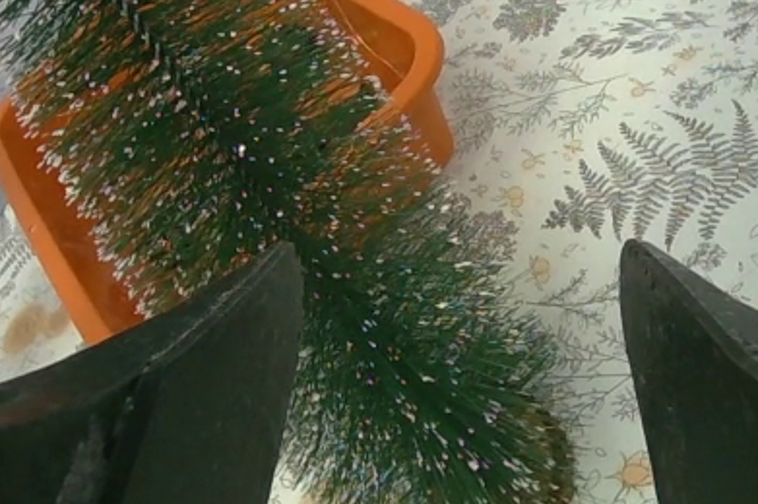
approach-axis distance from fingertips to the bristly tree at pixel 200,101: 82 mm
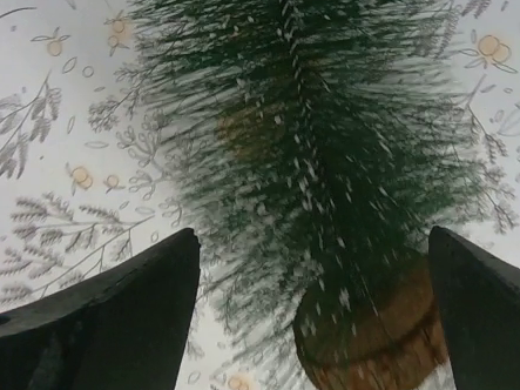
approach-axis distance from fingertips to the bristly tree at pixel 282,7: 147 mm
